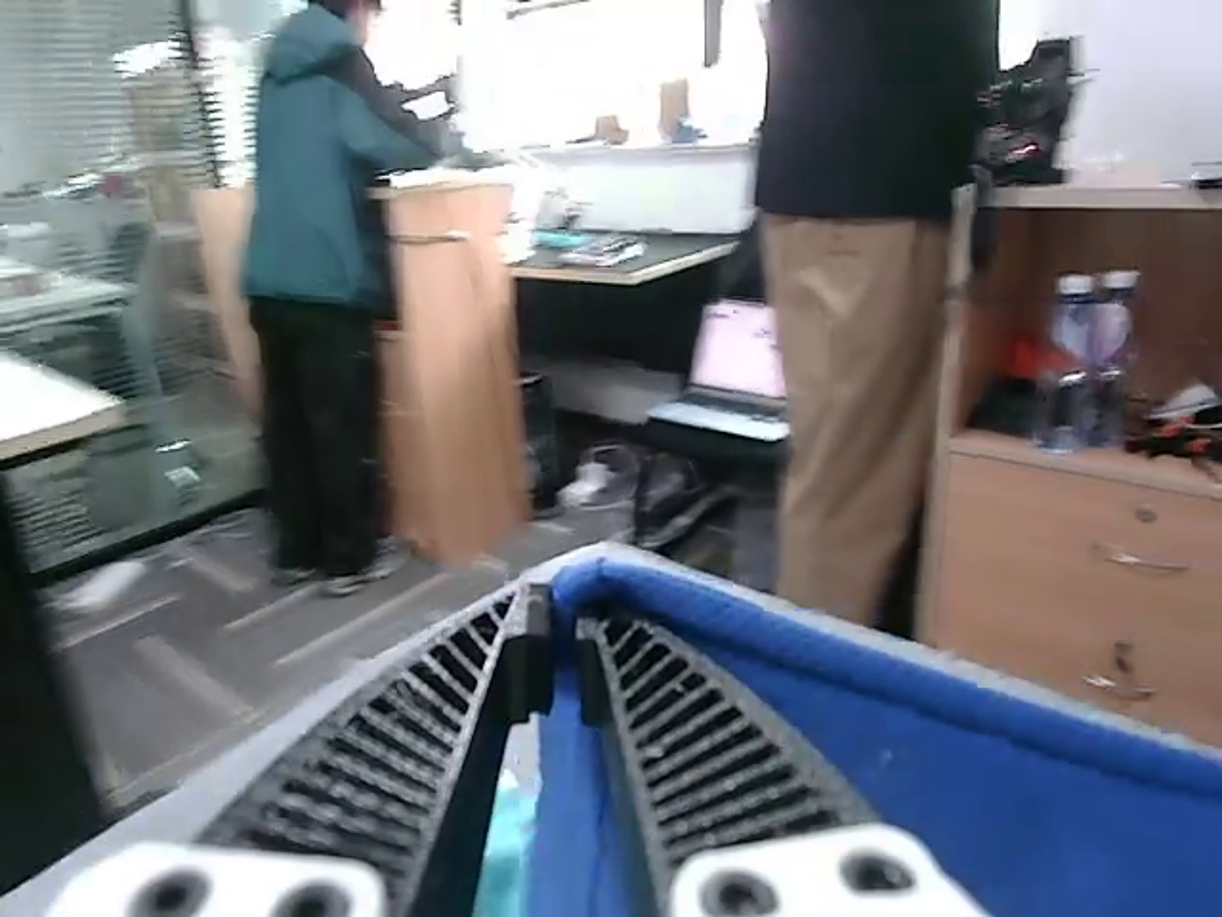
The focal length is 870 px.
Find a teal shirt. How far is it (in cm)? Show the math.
Location: (333, 132)
Endpoints: (327, 303), (357, 39)
Span in the image = sqrt((357 - 327)^2 + (303 - 39)^2) = 266 px
Physical span: about 53.9 cm
Distance from the camera = focal length * physical span / span in the image = 870 * 53.9 / 266 = 176.3 cm
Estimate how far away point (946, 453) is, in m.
1.187
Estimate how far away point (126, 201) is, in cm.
245.0
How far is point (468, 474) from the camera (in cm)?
217.5
